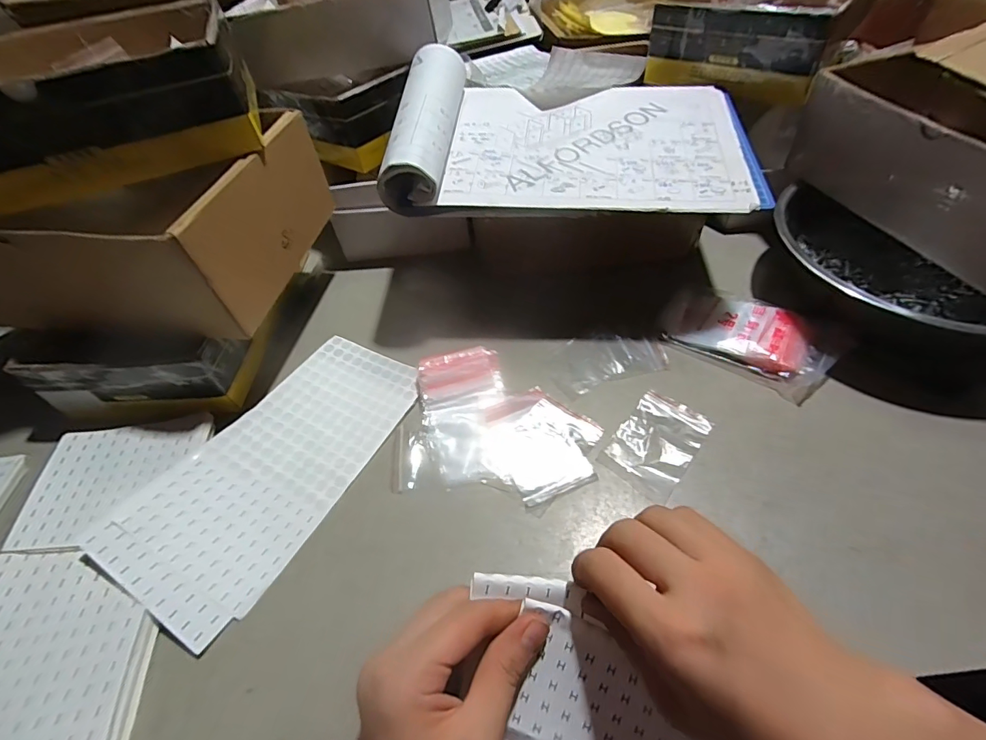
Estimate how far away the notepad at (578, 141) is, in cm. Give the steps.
Opposite edges: (376, 178), (766, 181)
True size: about 36.1 cm
Size in the image = sqrt((766 - 376)^2 + (181 - 178)^2) = 390 px
Focal length: about 460 px
Distance = focal length * true size / size in the image = 460 * 36.1 / 390 = 42.6 cm
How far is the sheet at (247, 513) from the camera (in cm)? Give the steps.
Opposite edges: (136, 599), (410, 365)
True size: about 29.5 cm
Size in the image = sqrt((410 - 136)^2 + (599 - 365)^2) = 360 px
Distance = focal length * true size / size in the image = 460 * 29.5 / 360 = 37.7 cm
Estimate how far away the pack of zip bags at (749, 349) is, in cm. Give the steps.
Opposite edges: (669, 305), (827, 379)
True size: about 16.4 cm
Size in the image = sqrt((827 - 669)^2 + (379 - 305)^2) = 174 px
Distance = focal length * true size / size in the image = 460 * 16.4 / 174 = 43.4 cm
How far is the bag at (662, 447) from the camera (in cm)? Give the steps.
Opposite edges: (686, 406), (633, 486)
True size: about 7.9 cm
Size in the image = sqrt((686 - 633)^2 + (486 - 406)^2) = 96 px
Distance = focal length * true size / size in the image = 460 * 7.9 / 96 = 37.9 cm
